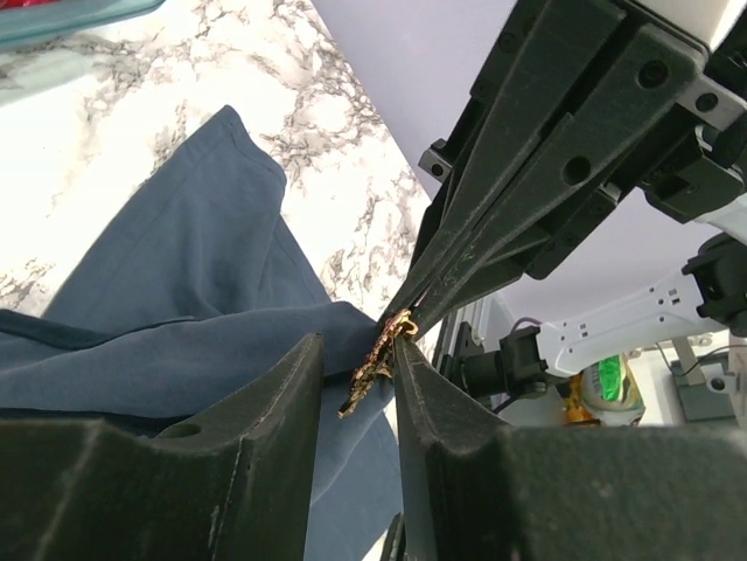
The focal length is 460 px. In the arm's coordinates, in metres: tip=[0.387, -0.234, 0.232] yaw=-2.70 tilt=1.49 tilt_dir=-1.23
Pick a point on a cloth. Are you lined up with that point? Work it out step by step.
Cloth: pixel (195, 289)
Spot straight below the gripper: (120, 426)
Error right in the picture ~ 0.038 m
Error up in the picture ~ 0.115 m
Picture right, in the arm's axes = (cos(yaw), sin(yaw)) = (cos(-2.70), sin(-2.70)) = (-0.904, -0.427)
Picture up, in the arm's axes = (-sin(yaw), cos(yaw)) = (0.427, -0.904)
Move = error right * picture right + error up * picture up = 0.038 * (-0.904, -0.427) + 0.115 * (0.427, -0.904) = (0.015, -0.120) m
New position = tip + move = (0.387, -0.234) + (0.015, -0.120) = (0.402, -0.354) m
Length of the move = sqrt(0.015**2 + (-0.120)**2) = 0.121 m
Lined up (within 0.02 m)? 0.121 >= 0.02, so no
